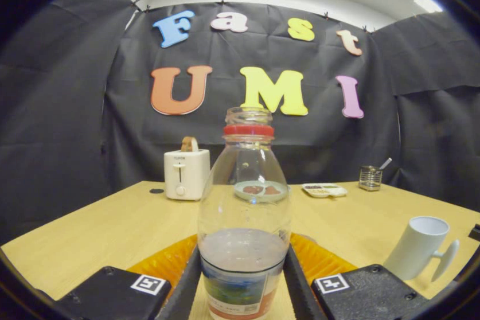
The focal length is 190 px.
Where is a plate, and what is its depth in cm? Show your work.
Location: (262, 198)
Opposite edges: (234, 191), (288, 191)
Size in the image = 288 - 234 = 54 px
Real size ≈ 3.2 cm
Distance from the camera = focal length * real size / size in the image = 190 * 3.2 / 54 = 11.3 cm
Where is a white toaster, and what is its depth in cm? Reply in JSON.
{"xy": [186, 163], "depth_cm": 50.4}
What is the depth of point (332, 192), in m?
0.581
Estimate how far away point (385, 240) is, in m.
0.240
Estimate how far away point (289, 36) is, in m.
0.814
